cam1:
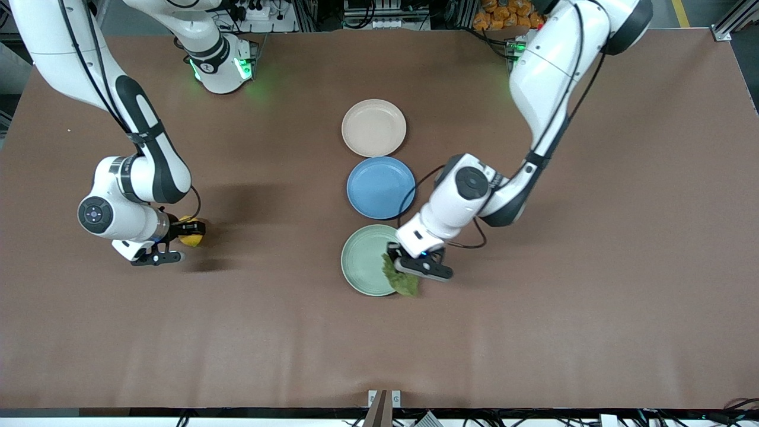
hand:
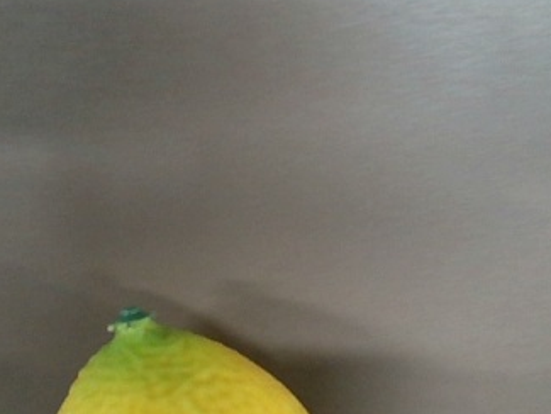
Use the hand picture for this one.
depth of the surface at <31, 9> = 5.4 in.
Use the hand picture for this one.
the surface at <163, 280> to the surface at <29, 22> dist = 2.5 in.
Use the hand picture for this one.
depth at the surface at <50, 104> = 5.6 in.
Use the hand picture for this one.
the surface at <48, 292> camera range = 6.1 in.
